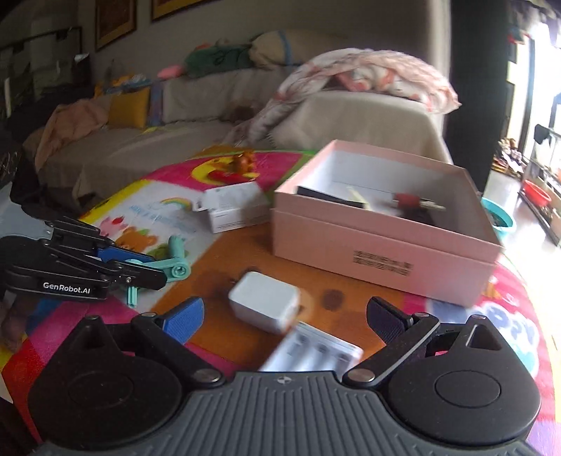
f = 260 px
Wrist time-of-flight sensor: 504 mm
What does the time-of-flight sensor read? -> 504 mm
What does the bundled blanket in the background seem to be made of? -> Soft fabric
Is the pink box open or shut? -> The pink box is open at the top.
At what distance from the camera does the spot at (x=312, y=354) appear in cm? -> approximately 15.7cm
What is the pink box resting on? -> The pink box is on the table with the colourful covering.
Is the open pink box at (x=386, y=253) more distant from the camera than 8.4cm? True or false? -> true
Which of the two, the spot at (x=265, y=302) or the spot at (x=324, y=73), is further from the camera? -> the spot at (x=324, y=73)
